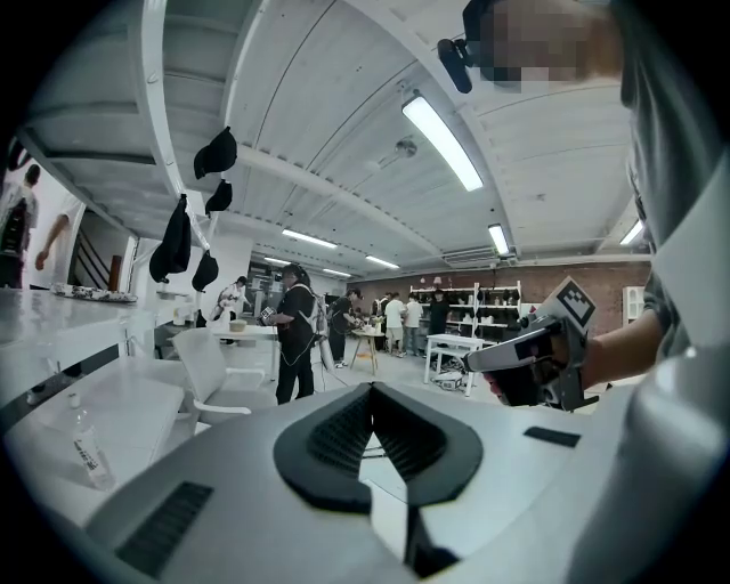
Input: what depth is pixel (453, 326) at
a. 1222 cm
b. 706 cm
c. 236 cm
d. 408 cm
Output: d. 408 cm
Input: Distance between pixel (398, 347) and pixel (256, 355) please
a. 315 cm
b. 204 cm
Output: a. 315 cm
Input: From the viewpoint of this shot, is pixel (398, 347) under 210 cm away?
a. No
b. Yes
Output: a. No
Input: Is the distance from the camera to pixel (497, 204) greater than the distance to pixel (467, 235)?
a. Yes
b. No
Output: b. No
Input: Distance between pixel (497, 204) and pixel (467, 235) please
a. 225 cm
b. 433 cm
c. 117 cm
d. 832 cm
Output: c. 117 cm
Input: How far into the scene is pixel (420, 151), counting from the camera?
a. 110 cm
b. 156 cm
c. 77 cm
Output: b. 156 cm
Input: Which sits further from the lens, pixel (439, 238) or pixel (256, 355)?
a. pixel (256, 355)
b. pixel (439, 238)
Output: b. pixel (439, 238)
